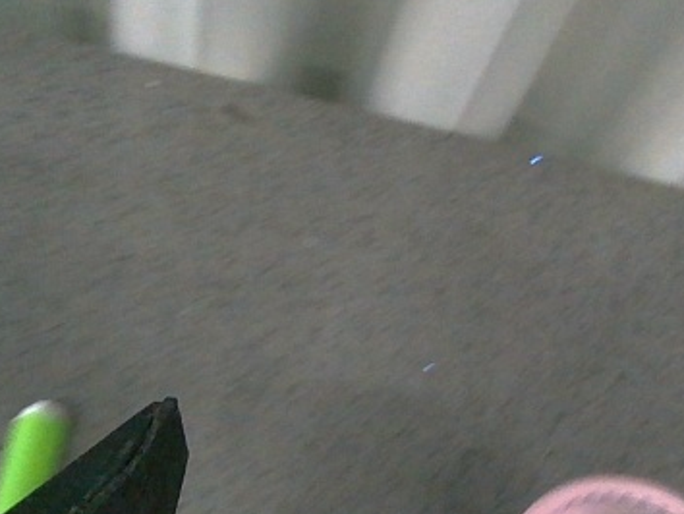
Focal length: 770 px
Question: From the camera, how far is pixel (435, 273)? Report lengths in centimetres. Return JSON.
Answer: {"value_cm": 37.9}

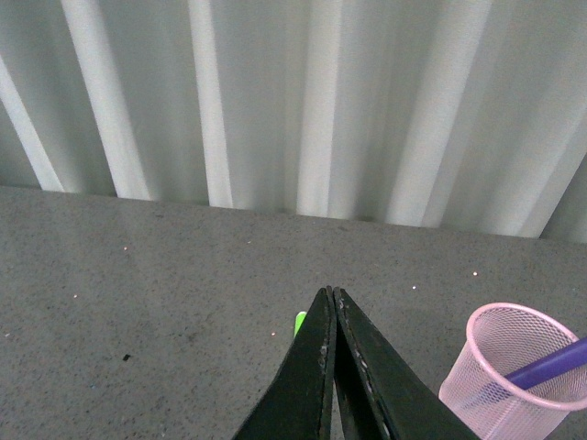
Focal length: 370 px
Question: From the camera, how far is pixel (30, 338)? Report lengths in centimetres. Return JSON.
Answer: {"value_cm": 36.9}

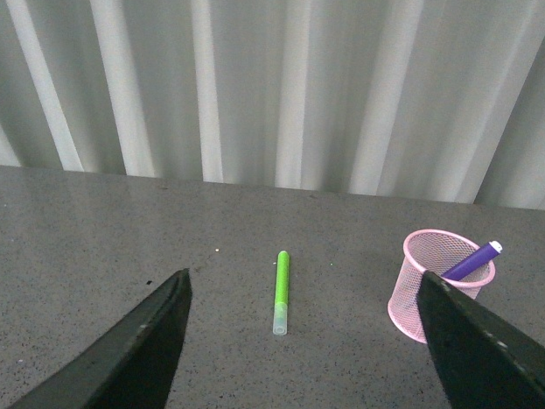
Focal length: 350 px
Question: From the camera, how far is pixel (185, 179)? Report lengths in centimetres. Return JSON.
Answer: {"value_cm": 73.8}

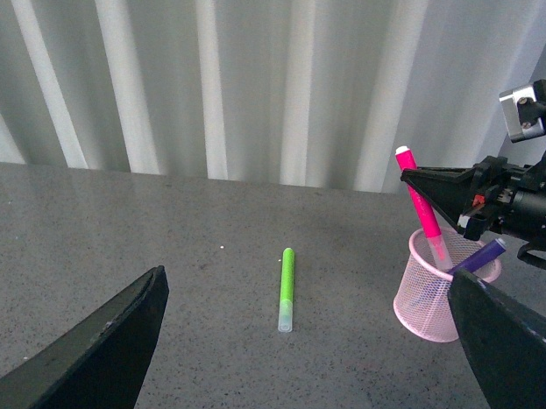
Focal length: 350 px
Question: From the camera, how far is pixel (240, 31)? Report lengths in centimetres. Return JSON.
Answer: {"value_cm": 55.2}

